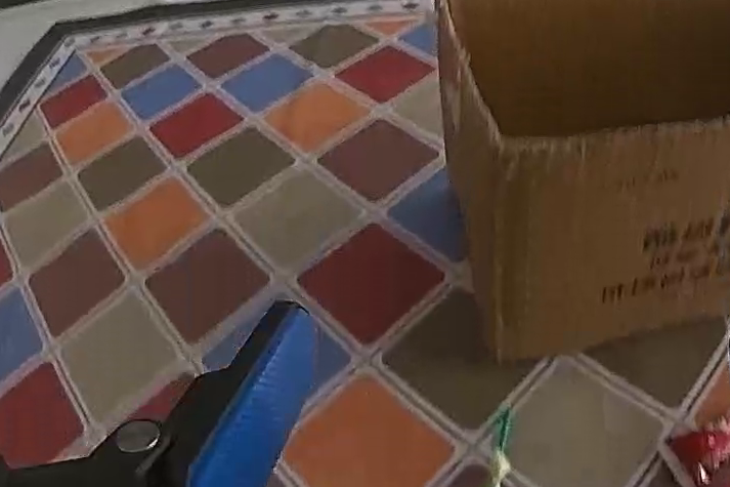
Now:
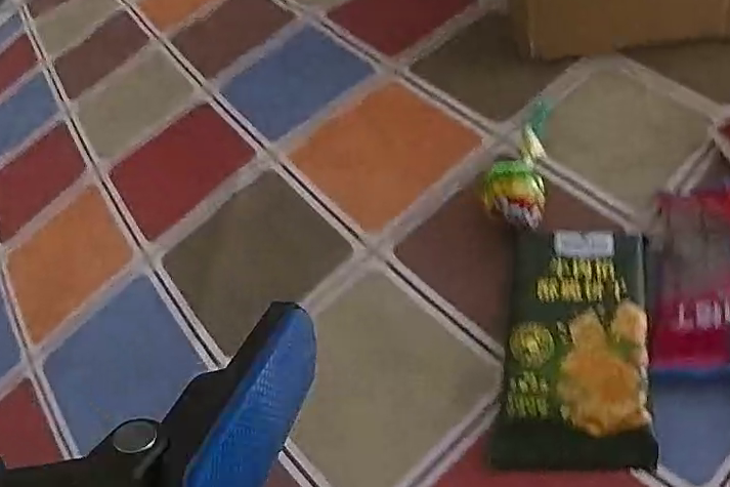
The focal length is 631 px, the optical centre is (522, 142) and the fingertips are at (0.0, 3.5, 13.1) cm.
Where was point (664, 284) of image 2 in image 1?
out of view
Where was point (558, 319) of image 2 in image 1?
out of view
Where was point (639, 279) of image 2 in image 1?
out of view
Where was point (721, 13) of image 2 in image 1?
[679, 311]
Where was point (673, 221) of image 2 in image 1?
out of view
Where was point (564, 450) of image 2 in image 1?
out of view
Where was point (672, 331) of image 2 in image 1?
out of view
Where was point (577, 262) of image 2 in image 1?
out of view
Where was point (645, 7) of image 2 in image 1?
[606, 321]
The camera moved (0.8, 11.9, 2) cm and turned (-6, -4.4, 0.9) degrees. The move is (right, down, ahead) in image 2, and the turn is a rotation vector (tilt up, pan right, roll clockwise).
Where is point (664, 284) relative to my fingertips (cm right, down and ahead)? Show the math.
Same point in image 1: out of view, so can't triangulate
Depth by eye ≈ 21.0 cm
Right of the camera ≈ 4.9 cm
Down from the camera ≈ 4.9 cm
From the fingertips = (right, down, depth) - fingertips = (4.9, 4.9, 21.0) - (0.0, 3.5, 13.1) = (4.9, 1.4, 7.9) cm
Between the fingers? no
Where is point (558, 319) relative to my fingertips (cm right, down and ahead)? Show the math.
Same point in image 1: out of view, so can't triangulate
Depth by eye ≈ 20.2 cm
Right of the camera = (x - centre x) · depth / focal length = (558 - 522) · 20.2 / 631 = 1.2 cm
Down from the camera = (y - centre y) · depth / focal length = (319 - 142) · 20.2 / 631 = 5.7 cm
From the fingertips = (right, down, depth) - fingertips = (1.2, 5.7, 20.2) - (0.0, 3.5, 13.1) = (1.2, 2.2, 7.1) cm
Between the fingers? no
